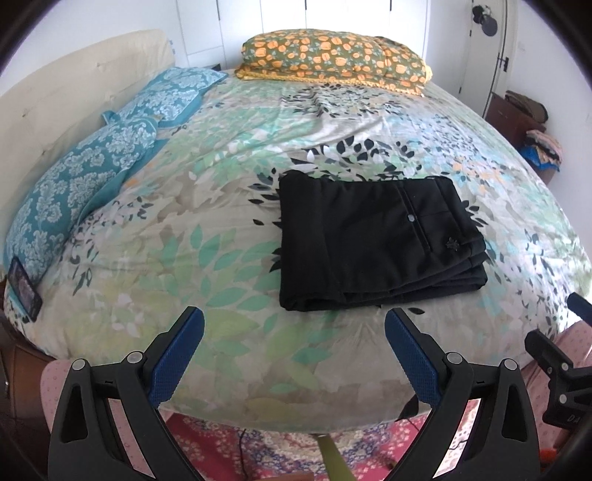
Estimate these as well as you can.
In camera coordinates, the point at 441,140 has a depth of 55 cm.
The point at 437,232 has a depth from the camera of 28 cm.
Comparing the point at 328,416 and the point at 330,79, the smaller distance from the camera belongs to the point at 328,416.
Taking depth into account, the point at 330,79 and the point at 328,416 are 121 cm apart.
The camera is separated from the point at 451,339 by 23 cm.
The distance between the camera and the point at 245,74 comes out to 96 cm.
